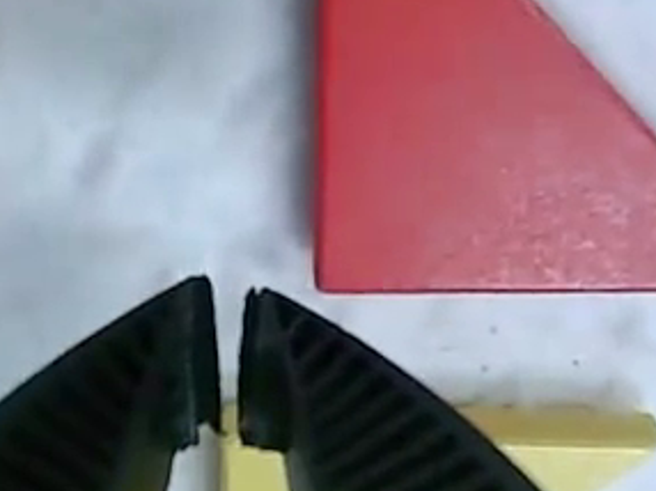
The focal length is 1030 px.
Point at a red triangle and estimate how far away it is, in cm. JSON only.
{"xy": [480, 145], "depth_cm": 13.7}
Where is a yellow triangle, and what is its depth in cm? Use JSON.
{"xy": [551, 446], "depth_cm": 15.7}
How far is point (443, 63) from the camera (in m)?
0.133
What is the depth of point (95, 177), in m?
0.149
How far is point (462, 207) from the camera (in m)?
0.140
